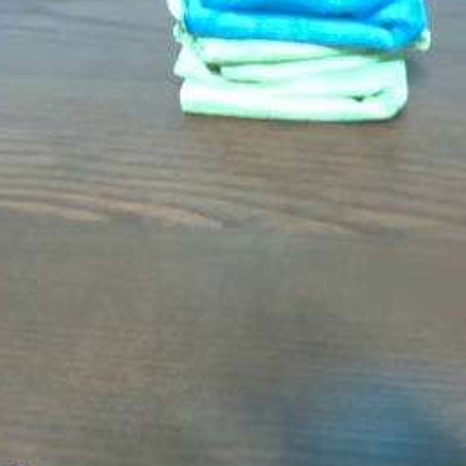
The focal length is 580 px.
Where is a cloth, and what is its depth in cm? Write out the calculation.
Position in the image: (352, 11)
Opposite edges: (174, 13), (424, 13)
Apparent size = 424 - 174 = 250 px
True size ≈ 15.4 cm
Depth = focal length × true size / apparent size = 580 × 15.4 / 250 = 35.7 cm
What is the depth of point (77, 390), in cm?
24.3
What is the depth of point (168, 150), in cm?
35.2
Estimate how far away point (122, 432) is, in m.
0.232
